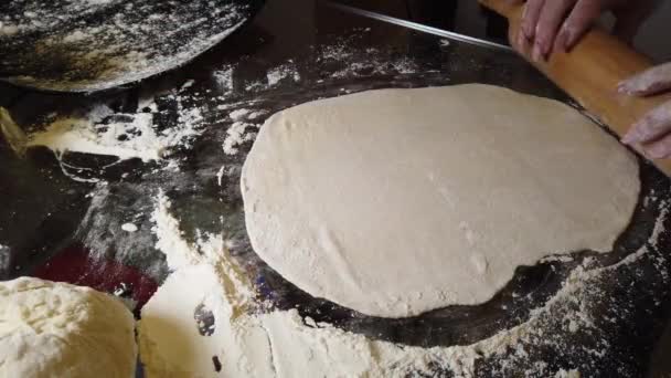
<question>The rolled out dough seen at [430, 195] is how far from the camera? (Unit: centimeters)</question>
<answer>Approximately 68.4 centimeters.</answer>
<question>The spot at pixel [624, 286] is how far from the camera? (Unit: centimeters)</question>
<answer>Approximately 63.2 centimeters.</answer>
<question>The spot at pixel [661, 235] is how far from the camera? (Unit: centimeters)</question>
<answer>Approximately 66.9 centimeters.</answer>
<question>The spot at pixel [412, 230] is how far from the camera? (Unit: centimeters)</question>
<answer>Approximately 65.6 centimeters.</answer>
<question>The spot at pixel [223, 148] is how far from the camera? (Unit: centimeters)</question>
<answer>Approximately 75.6 centimeters.</answer>
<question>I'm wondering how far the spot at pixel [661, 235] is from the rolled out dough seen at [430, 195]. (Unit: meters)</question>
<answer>Looks like 0.231 meters.</answer>
